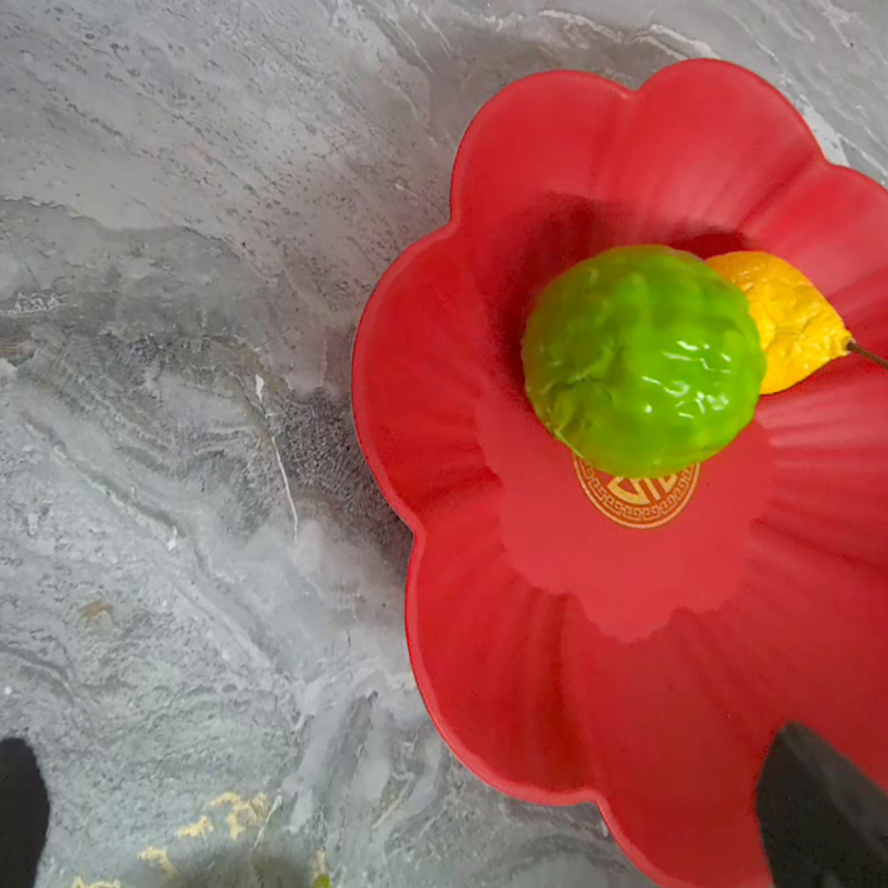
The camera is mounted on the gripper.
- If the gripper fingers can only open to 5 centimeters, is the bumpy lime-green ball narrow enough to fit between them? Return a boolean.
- false
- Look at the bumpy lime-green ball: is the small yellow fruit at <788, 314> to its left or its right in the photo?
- right
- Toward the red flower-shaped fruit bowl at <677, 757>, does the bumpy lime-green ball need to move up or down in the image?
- down
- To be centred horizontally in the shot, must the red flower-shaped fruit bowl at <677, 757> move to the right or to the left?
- left
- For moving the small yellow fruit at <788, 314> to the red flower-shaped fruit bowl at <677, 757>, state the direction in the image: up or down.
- down
